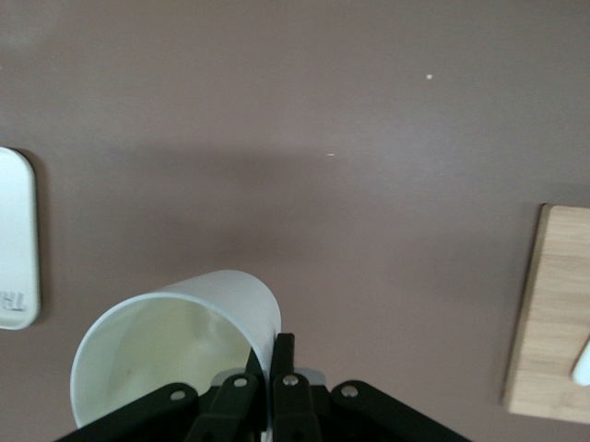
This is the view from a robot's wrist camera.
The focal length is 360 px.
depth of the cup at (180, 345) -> 193 mm
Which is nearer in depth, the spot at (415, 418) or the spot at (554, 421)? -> the spot at (415, 418)
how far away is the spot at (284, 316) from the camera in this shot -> 415 mm
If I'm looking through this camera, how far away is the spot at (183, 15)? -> 370 mm
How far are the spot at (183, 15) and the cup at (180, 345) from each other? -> 340 mm
